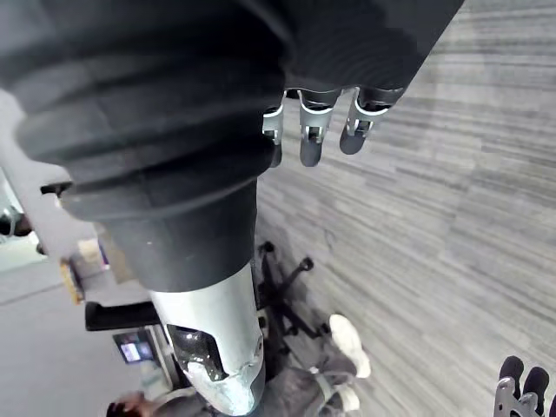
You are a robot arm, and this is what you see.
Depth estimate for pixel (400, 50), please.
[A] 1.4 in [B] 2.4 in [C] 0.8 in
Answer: B
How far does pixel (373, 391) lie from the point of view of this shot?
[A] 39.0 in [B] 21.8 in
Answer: A
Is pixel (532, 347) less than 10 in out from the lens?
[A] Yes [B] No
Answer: B
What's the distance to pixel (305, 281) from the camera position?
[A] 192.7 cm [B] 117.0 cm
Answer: B
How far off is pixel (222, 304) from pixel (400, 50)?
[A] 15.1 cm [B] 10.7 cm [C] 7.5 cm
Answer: C
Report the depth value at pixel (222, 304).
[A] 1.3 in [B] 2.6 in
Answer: B
